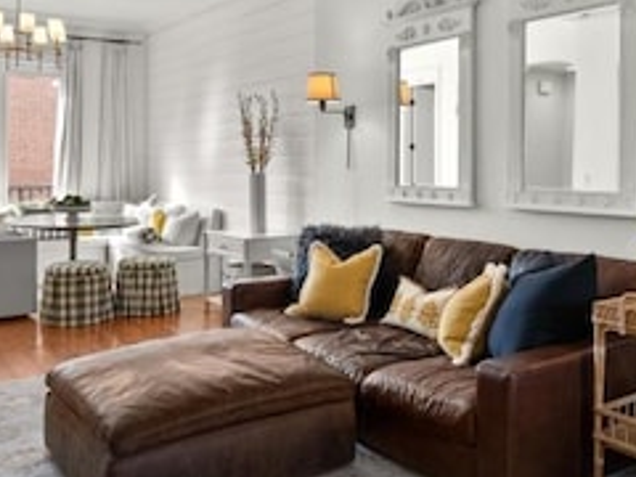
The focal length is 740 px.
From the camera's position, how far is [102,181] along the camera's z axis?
29.8 feet

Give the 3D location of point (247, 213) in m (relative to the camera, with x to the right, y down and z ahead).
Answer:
(-0.61, -0.26, 6.95)

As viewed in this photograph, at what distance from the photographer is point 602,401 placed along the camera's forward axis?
2.76m

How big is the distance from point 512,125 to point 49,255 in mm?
5023

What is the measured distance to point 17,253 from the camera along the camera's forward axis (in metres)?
6.16

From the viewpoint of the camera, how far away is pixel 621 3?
3.28m

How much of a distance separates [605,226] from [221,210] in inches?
180

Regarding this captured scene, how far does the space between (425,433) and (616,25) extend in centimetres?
207

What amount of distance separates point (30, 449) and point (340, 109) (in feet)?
9.88

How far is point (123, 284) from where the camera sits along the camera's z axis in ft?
20.4

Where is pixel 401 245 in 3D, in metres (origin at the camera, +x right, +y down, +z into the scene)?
(0.51, 0.02, 4.32)

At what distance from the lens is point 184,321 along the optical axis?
607 cm

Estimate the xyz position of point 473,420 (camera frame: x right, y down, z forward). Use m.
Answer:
(0.58, 0.66, 2.73)

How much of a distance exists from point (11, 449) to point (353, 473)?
156cm

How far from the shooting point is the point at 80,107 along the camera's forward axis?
887 cm

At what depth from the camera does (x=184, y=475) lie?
279cm

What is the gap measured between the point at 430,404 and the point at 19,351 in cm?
342

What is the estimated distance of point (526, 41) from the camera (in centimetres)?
381
